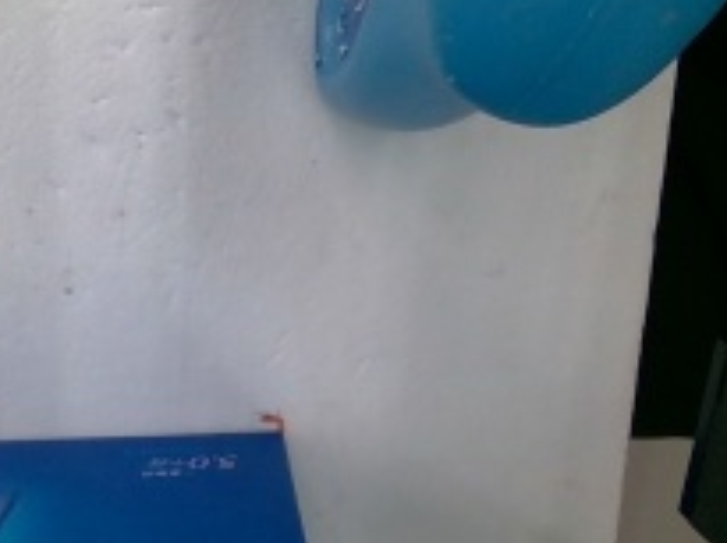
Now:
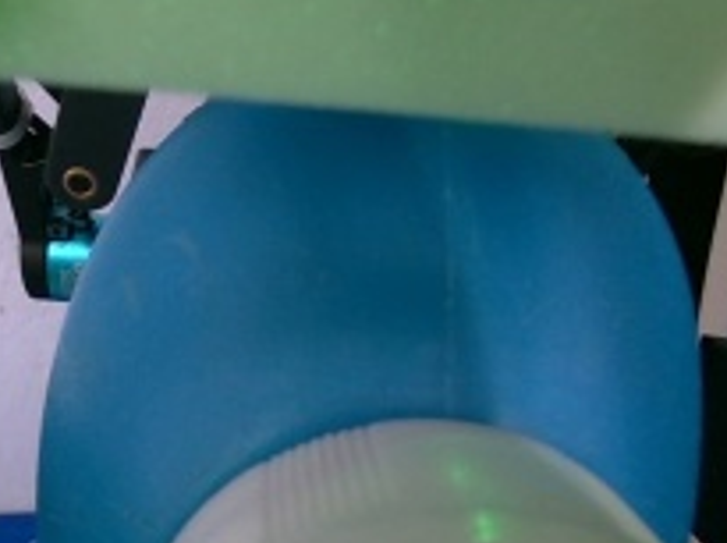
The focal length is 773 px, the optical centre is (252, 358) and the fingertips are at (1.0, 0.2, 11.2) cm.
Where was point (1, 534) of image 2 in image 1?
[115, 456]
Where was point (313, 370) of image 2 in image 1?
out of view
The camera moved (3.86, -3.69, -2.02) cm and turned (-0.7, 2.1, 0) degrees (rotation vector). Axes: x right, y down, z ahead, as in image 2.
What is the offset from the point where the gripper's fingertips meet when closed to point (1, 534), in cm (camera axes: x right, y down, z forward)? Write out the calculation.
Match in image 1: (115, 456)
Lens distortion: small
With the camera's turn undone = (115, 456) rotated by (0.7, -2.1, 0) degrees = (86, 447)
Parallax in y = 447 − 534 = -87 px
Pixels from centre = 447 − 358 = 89 px
Depth = (focal length × move down − pixels from centre × move ahead) / parallax = (773 × (-3.69) − 89 × (-2.02)) / (-87) = (-2852.37 − (-179.78)) / (-87) = -2672.59 / (-87) = 30.7 cm
Right of the camera = (x − centre x) × depth / focal length = (1 − 252) × 30.7 / 773 = -10.0 cm
Down from the camera = (y − centre y) × depth / focal length = (534 − 358) × 30.7 / 773 = 7.0 cm
From the fingertips = (right, down, depth) − fingertips = (-10.0, 7.0, 30.7) − (1.0, 0.2, 11.2) = (-11.0, 6.8, 19.5) cm
Would closing now pinch that exact spot? no
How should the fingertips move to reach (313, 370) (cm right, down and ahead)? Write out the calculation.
Match in image 1: out of view, so can't triangulate
Depth by eye ≈ 6.3 cm
Right of the camera = (x − centre x) × depth / focal length = (313 − 252) × 6.3 / 773 = 0.5 cm
Down from the camera = (y − centre y) × depth / focal length = (370 − 358) × 6.3 / 773 = 0.1 cm
From the fingertips = (right, down, depth) − fingertips = (0.5, 0.1, 6.3) − (1.0, 0.2, 11.2) = (-0.5, -0.1, -4.9) cm
Would closing now pinch that exact spot? maybe
